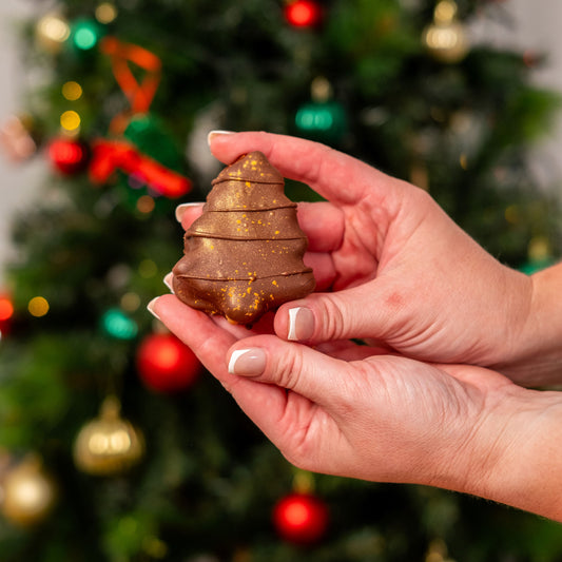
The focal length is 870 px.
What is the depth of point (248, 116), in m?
0.73
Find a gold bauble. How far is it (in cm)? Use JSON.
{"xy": [109, 443], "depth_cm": 72.2}
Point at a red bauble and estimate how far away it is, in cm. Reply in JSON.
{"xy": [167, 363], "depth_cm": 70.3}
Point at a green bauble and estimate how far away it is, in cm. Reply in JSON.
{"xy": [322, 121], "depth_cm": 68.5}
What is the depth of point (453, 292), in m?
0.58
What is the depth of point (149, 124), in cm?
66.6
